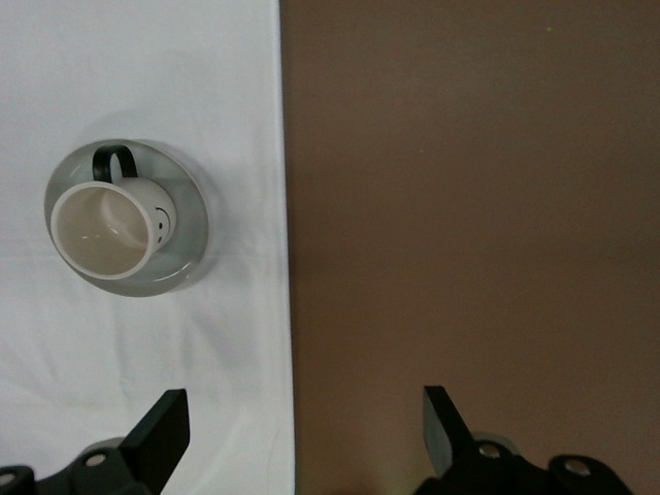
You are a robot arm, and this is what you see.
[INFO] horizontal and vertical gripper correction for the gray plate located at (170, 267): Left: 7 in and up: 0 in.
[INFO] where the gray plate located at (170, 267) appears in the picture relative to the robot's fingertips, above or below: Above.
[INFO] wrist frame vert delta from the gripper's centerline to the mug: Up: 2 in.
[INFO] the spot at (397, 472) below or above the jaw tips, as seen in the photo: Below.
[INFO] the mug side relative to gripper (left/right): Left.
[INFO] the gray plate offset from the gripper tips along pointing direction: 12 in.
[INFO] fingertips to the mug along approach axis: 12 in.
